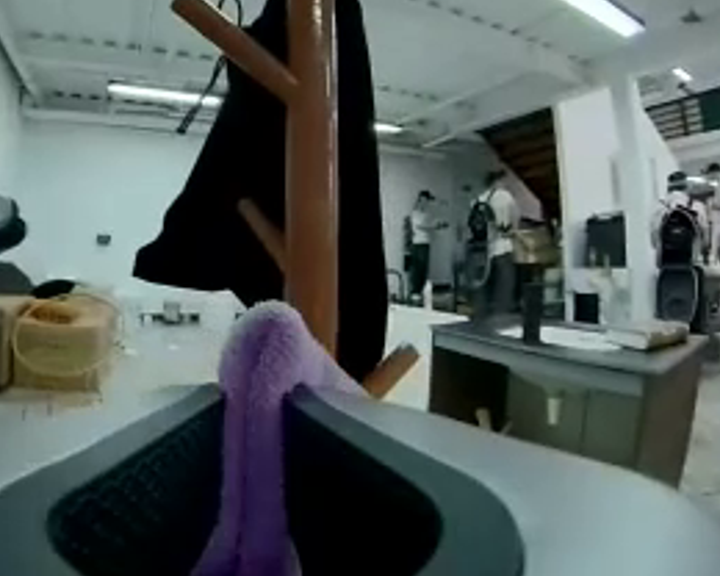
The spot at <635, 311> appears at a camera distance of 3.64m.
Between the spot at <112, 325> and the spot at <126, 350>, the one that comes first in depth is the spot at <112, 325>.
The spot at <203, 364> sits 3.44m from the camera.
Seen from the camera, the spot at <602, 56> lies at a depth of 3.64m.
The vector from the spot at <112, 325> to the spot at <40, 289> has a length of 0.64m.
The difference in camera distance, the spot at <40, 289> minus the spot at <211, 444>, is 2.54m.
The estimated distance from the spot at <211, 444> to the spot at <126, 350> is 4.03m.
The actual distance between the spot at <602, 56> and the spot at <635, 311> is close to 2.41m.
